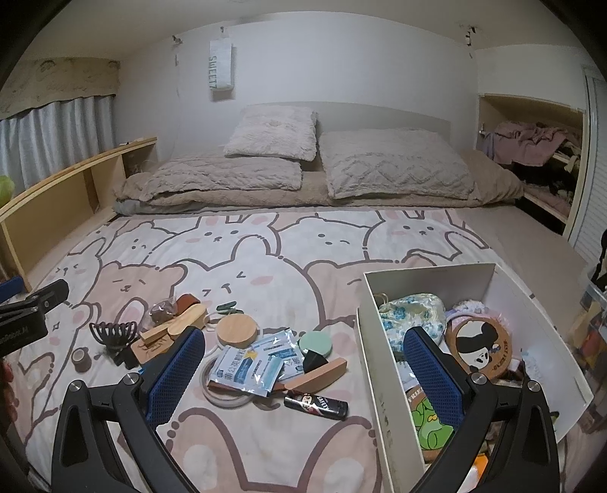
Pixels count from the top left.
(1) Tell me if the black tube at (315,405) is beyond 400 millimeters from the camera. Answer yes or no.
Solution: No.
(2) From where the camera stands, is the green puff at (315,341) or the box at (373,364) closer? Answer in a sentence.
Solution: Of the green puff at (315,341) and the box at (373,364), the lower depth value goes to the box.
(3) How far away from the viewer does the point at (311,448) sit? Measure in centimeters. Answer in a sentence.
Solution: In this image, the depth of the point at (311,448) is roughly 20.8 centimeters.
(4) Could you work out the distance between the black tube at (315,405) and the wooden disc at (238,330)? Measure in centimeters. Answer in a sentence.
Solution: As the crow flies, the black tube at (315,405) to the wooden disc at (238,330) is 16.9 centimeters.
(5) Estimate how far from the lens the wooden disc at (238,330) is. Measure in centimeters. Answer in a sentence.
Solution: The camera sees the wooden disc at (238,330) at a depth of 34.9 centimeters.
